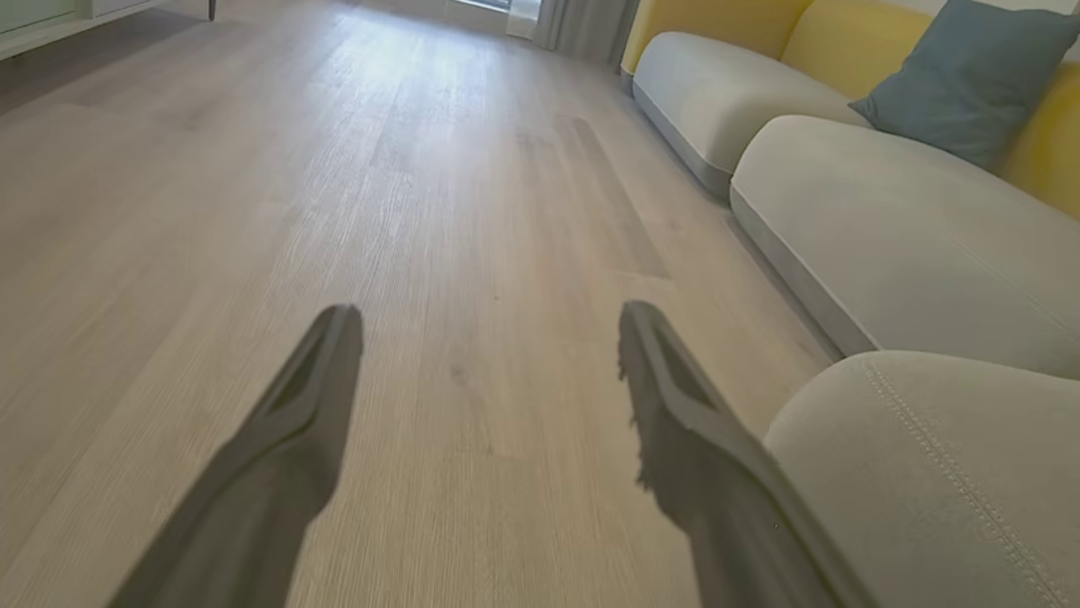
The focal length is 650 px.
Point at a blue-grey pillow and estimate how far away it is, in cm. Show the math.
Position in the image: (973, 69)
Endpoints: (925, 30), (1038, 106)
Span in the image = √((1038 − 925)² + (106 − 30)²) = 136 px
Real span ≈ 37.7 cm
Distance = focal length × real span ÷ span in the image = 650 × 37.7 ÷ 136 = 180.2 cm
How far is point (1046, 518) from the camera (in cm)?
44.4
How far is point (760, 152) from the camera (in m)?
1.71
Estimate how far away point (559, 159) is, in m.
1.99
